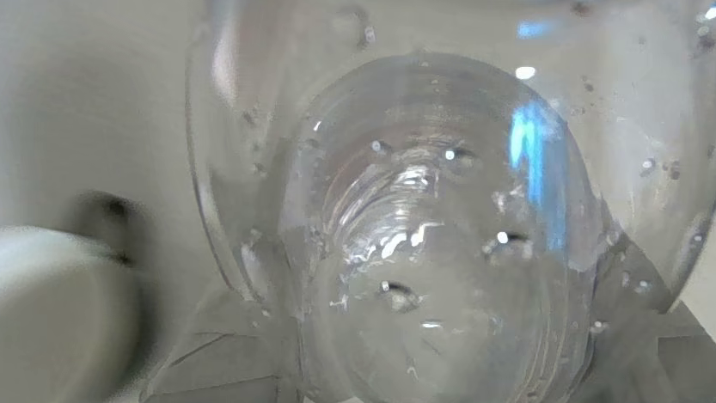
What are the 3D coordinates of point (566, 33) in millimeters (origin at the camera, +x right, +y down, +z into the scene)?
(134, -108, 354)

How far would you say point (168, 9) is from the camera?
0.39 m

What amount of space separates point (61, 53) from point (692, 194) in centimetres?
41.5

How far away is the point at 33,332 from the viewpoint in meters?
0.24

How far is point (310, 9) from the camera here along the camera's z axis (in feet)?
1.23

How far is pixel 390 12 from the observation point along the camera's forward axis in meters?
0.37

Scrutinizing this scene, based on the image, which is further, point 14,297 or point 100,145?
point 100,145

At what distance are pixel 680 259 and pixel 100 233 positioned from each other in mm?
347

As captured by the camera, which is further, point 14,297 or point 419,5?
point 419,5

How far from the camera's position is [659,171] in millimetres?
325

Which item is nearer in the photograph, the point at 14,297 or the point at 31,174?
the point at 14,297

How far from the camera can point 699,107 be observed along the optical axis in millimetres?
339

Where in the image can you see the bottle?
[463,186]

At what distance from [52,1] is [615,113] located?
0.39 m

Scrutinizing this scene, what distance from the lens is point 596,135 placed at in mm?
330

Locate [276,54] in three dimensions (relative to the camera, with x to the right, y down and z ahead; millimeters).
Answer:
(-53, -96, 369)

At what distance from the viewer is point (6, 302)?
0.24 m

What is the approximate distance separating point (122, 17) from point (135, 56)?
0.03 meters
